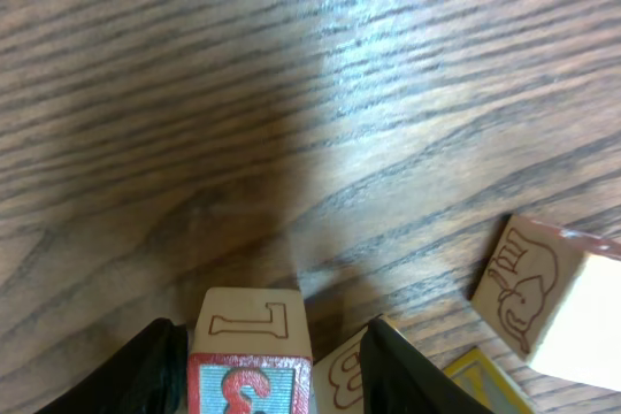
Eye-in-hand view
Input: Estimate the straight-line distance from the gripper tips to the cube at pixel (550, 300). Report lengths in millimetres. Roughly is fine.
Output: About 69 millimetres straight-line.
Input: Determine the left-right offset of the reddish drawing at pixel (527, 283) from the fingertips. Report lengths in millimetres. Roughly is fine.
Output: Maybe 68 millimetres right.
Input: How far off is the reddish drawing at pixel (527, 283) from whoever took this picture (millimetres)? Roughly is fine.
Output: 93 millimetres or so.
